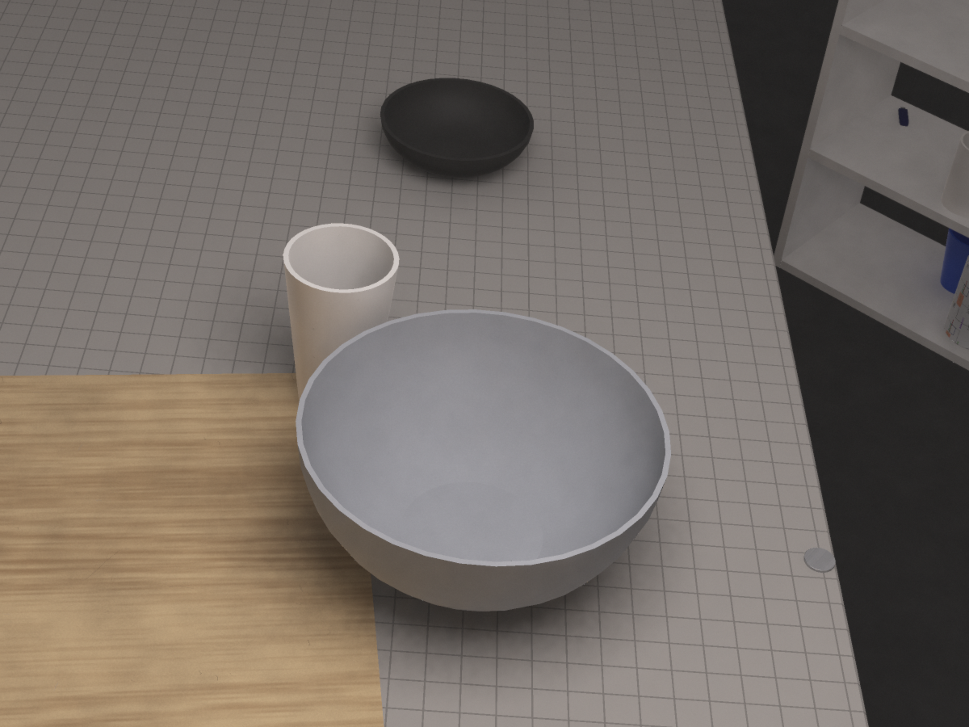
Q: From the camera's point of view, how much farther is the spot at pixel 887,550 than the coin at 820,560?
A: 106.6cm.
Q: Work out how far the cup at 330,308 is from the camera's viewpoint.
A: 91.9cm.
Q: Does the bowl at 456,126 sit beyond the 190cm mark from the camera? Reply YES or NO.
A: NO.
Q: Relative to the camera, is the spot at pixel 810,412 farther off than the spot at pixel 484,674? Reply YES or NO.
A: YES.
